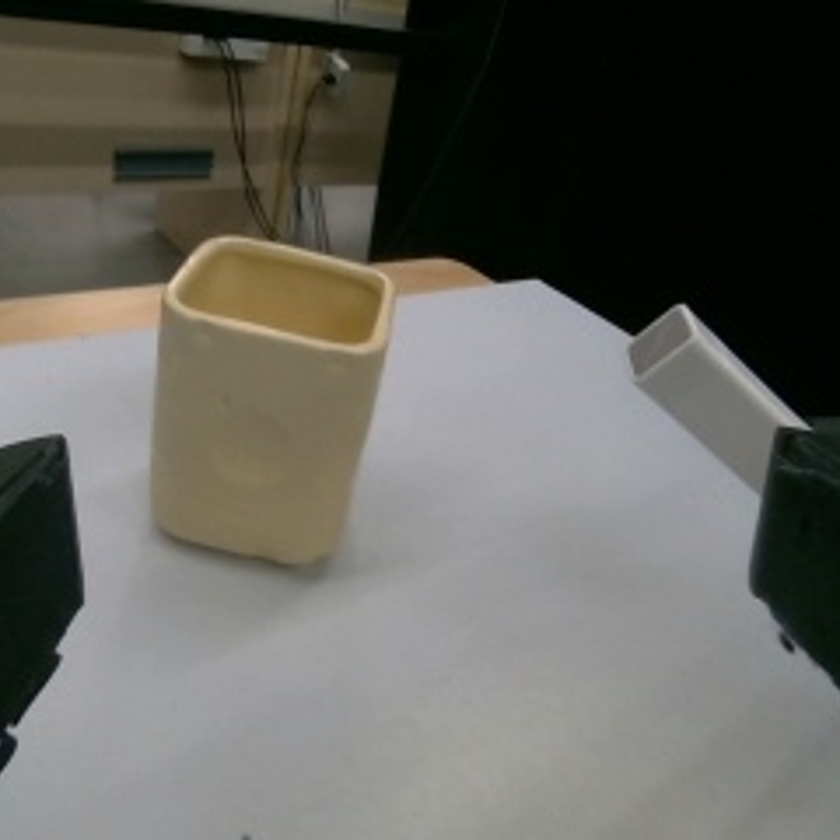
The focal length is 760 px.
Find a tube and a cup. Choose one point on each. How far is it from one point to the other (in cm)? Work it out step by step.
Tube: at (719, 390), depth ≈ 18.9 cm
Cup: at (271, 400), depth ≈ 27.0 cm
Gap in the image plane ≈ 11.9 cm
Depth gap = 27.0 - 18.9 = 8.1 cm
Total distance = sqrt(gap in the image plane^2 + depth gap^2) = sqrt(11.9^2 + 8.1^2) = 14.4 cm
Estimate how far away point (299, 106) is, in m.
1.638
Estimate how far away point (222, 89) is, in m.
1.535
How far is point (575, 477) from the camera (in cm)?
42.0
